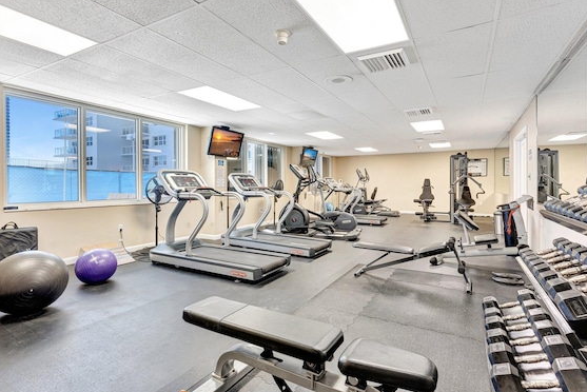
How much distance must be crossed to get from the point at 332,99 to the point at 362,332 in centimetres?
320

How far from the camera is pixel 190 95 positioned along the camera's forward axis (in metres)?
4.26

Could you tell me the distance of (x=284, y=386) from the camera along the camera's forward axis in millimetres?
1661

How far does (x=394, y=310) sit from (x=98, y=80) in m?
4.31

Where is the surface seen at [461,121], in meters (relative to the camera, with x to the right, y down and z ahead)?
(3.40, -1.51, 5.86)

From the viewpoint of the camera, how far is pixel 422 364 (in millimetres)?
1168

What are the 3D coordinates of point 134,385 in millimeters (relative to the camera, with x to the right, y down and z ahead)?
(-965, 1148, 1886)

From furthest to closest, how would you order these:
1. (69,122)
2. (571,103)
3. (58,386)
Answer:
(69,122) → (571,103) → (58,386)

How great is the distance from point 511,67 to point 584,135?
1.14 metres

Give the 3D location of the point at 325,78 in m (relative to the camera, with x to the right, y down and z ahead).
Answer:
(0.38, -1.41, 3.51)

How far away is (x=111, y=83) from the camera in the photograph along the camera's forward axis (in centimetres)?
382

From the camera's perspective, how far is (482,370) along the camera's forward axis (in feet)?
6.35

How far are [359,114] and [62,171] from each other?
4.86 m

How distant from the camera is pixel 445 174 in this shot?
1110 centimetres

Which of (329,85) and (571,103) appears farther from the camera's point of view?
(329,85)

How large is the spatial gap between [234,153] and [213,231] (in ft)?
6.01

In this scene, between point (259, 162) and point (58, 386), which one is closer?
point (58, 386)

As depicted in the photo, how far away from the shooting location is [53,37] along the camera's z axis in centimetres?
266

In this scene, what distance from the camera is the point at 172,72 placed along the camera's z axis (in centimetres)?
337

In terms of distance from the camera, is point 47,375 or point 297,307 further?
point 297,307

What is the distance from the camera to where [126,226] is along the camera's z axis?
531cm

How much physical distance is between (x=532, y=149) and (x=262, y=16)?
4219 millimetres

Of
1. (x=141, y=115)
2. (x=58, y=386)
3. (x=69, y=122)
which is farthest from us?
(x=141, y=115)
